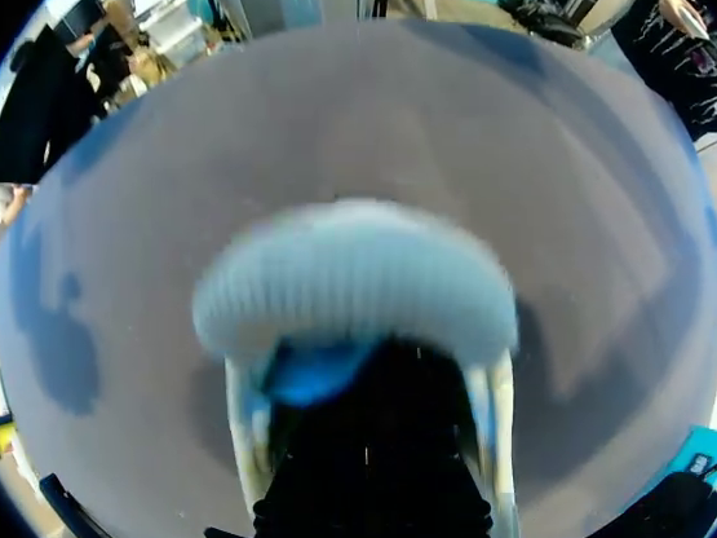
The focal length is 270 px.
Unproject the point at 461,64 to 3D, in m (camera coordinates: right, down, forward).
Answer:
(0.082, -0.169, 0.166)

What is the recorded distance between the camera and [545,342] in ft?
0.454

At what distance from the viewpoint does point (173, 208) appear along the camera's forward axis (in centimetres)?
15.1

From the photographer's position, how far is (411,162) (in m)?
0.153

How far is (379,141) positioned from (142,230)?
6.86 inches

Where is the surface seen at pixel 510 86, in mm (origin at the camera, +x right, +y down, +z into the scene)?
(124, -154, 164)

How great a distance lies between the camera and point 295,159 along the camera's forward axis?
0.503 feet

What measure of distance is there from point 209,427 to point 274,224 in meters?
0.134

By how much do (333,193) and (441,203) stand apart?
62mm

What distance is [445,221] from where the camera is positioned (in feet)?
0.485

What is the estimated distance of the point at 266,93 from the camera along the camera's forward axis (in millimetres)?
161

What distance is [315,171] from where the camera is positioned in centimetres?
15.2

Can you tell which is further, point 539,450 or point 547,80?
point 547,80

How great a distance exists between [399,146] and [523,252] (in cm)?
10.0

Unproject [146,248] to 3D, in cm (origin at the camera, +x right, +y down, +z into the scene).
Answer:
(-14.7, -1.4, 14.7)

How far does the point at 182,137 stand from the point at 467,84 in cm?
21.9

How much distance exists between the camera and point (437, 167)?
0.152m

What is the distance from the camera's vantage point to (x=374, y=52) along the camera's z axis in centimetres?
16.7

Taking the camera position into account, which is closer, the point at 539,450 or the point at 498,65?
the point at 539,450

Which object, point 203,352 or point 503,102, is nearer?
point 203,352

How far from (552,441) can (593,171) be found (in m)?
0.217
